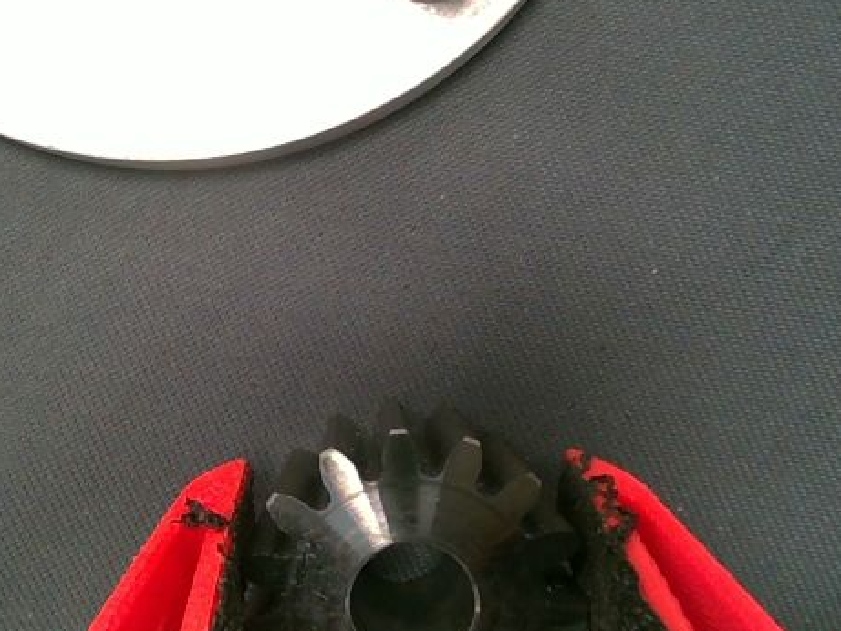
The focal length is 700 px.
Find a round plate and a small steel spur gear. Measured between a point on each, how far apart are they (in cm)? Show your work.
Round plate: at (123, 17), depth ≈ 10.3 cm
Small steel spur gear: at (405, 544), depth ≈ 8.2 cm
Offset in the image plane ≈ 8.1 cm
Depth offset = 10.3 − 8.2 = 2.1 cm
Straight-line distance = √(offset in the image plane² + depth offset²) = √(8.1² + 2.1²) = 8.4 cm
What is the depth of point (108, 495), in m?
0.109
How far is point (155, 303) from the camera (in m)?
0.109
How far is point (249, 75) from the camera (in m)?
0.103
